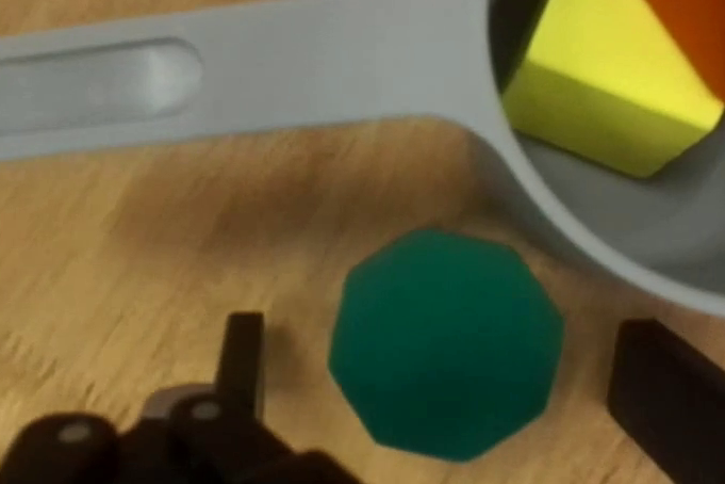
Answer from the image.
Seen from behind a backlit sign showing this photo, does the yellow block at (610, 97) appear to the right or left of the green block at (448, 328)?
left
In a horizontally flipped copy of this photo, which side of the yellow block at (610, 97) would the green block at (448, 328) be on: right or left?
right
